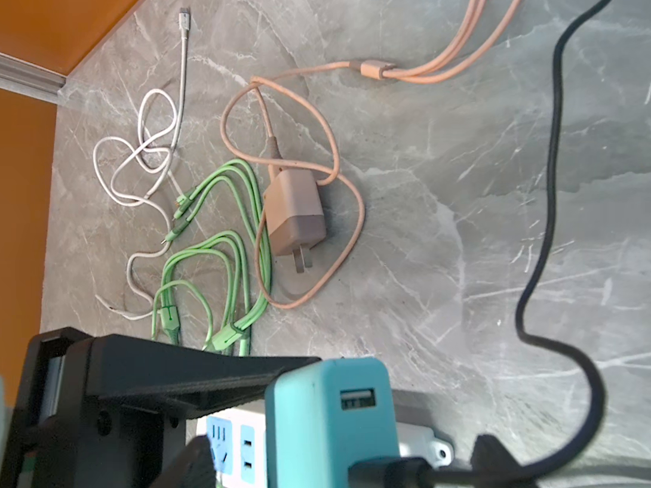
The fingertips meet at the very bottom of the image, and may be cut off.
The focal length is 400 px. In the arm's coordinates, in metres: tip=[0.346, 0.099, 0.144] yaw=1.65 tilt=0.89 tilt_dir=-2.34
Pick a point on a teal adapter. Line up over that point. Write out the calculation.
Teal adapter: at (329, 407)
Spot straight below the gripper: (404, 430)
Error right in the image ≈ -0.012 m
Error up in the image ≈ 0.007 m
Image right, in the arm's axes = (cos(yaw), sin(yaw)) = (cos(1.65), sin(1.65)) = (-0.079, 0.997)
Image up, in the arm's axes = (-sin(yaw), cos(yaw)) = (-0.997, -0.079)
Move = error right · image right + error up · image up = -0.012 · (-0.079, 0.997) + 0.007 · (-0.997, -0.079) = (-0.006, -0.013) m
New position = tip + move = (0.346, 0.099) + (-0.006, -0.013) = (0.340, 0.086) m
Distance to move = √((-0.006)² + (-0.013)²) = 0.014 m
Lined up to begin with (within 0.02 m)? 0.014 < 0.02, so yes
